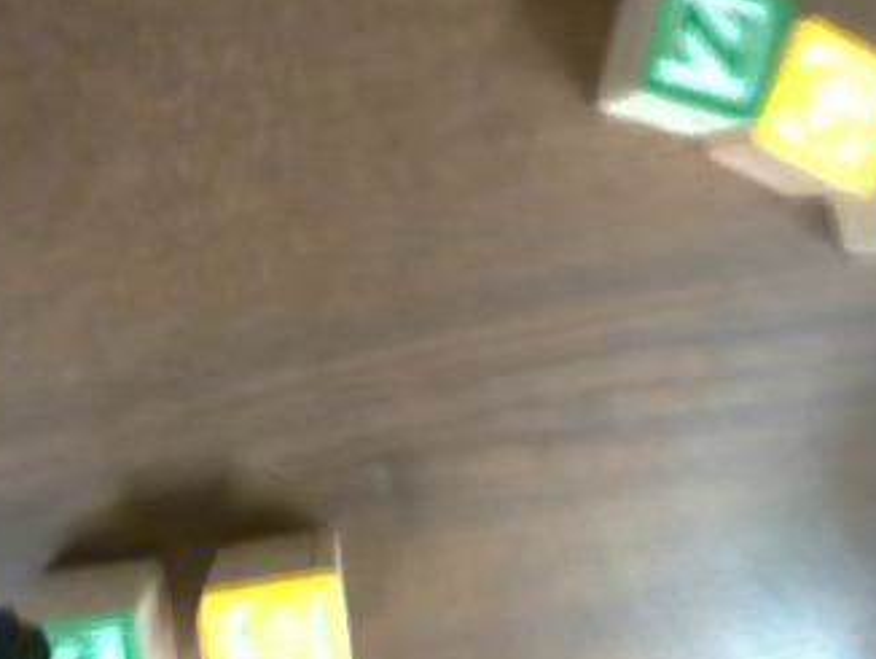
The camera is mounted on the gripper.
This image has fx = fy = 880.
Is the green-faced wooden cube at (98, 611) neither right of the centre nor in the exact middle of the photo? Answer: Yes.
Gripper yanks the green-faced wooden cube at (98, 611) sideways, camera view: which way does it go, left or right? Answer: Right.
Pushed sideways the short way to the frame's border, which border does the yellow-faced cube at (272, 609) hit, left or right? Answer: Left.
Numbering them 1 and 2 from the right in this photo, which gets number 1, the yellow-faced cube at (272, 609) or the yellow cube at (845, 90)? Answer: The yellow cube.
